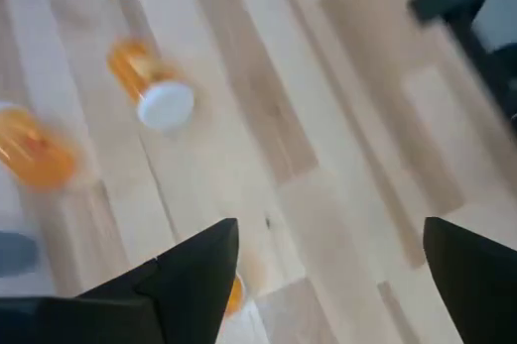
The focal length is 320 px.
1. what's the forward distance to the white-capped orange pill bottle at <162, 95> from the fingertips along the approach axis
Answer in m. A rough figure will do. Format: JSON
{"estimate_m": 0.17}
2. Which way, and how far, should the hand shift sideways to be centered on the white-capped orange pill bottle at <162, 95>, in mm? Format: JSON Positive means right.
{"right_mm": -127}
